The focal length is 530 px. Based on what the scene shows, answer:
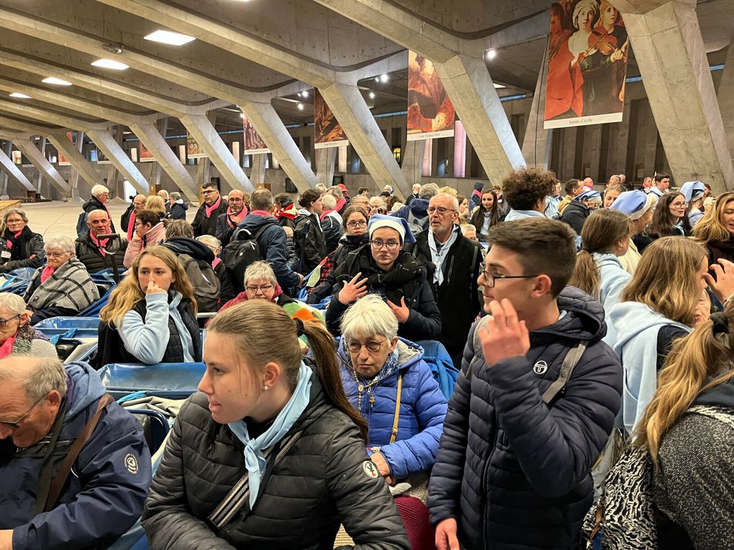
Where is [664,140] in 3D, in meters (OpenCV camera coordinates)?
(5.73, -2.59, 10.12)

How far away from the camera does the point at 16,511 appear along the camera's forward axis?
6.50 feet

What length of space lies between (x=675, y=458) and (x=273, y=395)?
1.12 metres

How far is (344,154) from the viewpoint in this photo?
3316 centimetres

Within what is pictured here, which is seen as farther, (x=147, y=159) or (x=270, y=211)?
(x=147, y=159)

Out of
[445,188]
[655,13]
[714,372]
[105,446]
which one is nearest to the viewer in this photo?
[714,372]

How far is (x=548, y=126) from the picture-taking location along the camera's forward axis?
38.4ft

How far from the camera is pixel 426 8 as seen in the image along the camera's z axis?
12.3 meters

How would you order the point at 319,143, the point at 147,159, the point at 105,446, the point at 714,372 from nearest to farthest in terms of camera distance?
the point at 714,372 < the point at 105,446 < the point at 319,143 < the point at 147,159

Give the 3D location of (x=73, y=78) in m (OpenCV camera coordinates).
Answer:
(-11.40, -7.67, 20.44)

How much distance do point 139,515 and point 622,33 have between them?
1139 cm

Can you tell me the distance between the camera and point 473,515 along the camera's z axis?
5.73 feet

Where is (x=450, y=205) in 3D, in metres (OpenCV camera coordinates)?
(0.66, -0.55, 4.14)

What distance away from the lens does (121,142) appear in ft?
130

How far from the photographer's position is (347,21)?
16.8 metres

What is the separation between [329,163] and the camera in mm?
25156

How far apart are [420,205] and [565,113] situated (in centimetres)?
663

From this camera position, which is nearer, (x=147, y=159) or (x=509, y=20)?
(x=509, y=20)

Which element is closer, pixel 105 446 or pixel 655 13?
pixel 105 446

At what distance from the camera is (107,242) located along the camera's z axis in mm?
6965

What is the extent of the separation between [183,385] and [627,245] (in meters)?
2.98

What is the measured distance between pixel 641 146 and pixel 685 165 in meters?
11.4

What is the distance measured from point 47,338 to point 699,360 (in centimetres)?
431
